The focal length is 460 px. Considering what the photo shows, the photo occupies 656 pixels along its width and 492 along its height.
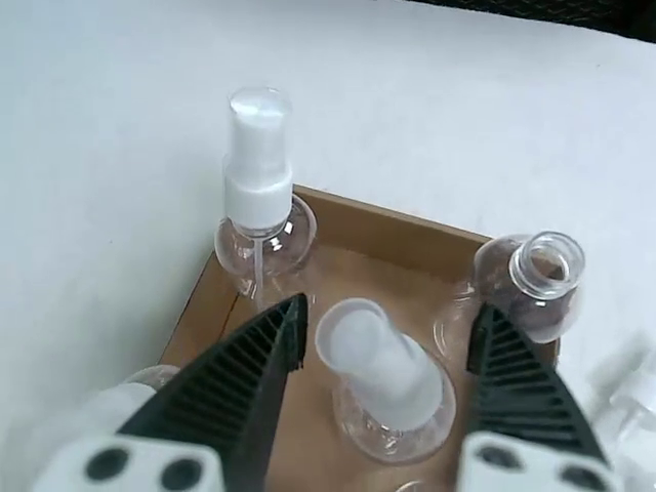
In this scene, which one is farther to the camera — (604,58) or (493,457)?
(604,58)

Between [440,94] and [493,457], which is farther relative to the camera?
[440,94]

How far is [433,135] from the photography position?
31.7cm

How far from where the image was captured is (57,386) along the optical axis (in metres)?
0.256

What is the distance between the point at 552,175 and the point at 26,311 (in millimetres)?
335

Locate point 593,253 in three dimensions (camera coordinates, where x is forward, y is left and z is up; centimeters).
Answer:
(27.5, -15.2, -0.4)

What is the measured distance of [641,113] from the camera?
1.046 feet

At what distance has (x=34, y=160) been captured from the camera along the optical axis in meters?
0.321

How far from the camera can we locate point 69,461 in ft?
0.231

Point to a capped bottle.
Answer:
[396, 404]

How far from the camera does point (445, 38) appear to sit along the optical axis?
1.169ft

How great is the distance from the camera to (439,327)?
25.9 centimetres

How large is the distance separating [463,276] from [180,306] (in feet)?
0.543

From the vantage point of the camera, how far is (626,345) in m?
0.251

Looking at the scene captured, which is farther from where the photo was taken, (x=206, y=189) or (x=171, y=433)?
(x=206, y=189)

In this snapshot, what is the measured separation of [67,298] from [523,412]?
27.4cm

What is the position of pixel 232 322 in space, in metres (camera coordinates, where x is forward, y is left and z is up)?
(0.267, 0.061, -0.044)

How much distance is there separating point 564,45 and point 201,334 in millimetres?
330
